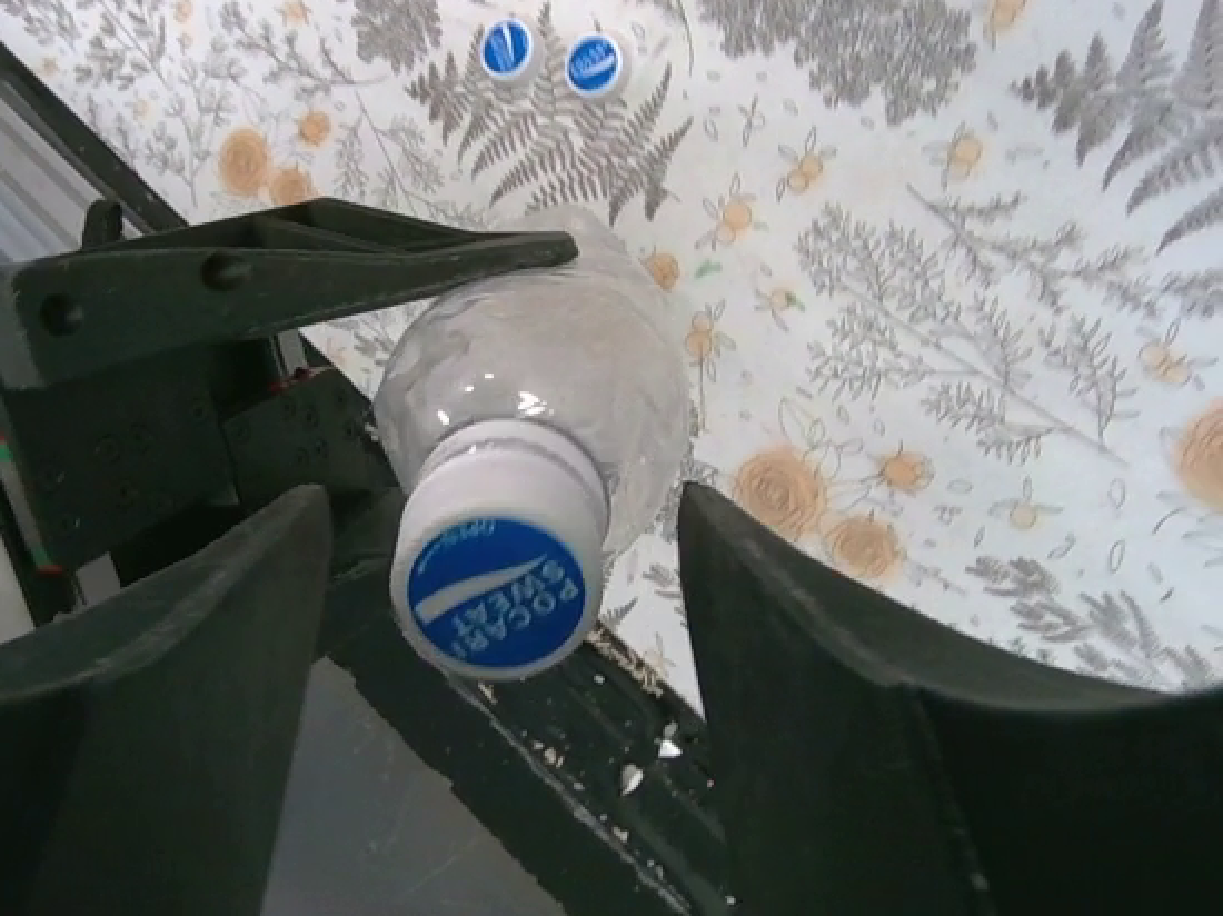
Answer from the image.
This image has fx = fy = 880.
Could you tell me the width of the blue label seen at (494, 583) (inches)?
Approximately 0.9 in.
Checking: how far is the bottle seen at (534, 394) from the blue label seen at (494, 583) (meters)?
About 0.040 m.
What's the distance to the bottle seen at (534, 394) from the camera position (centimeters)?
Maybe 14.5 cm.
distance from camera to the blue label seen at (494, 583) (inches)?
Approximately 4.5 in.
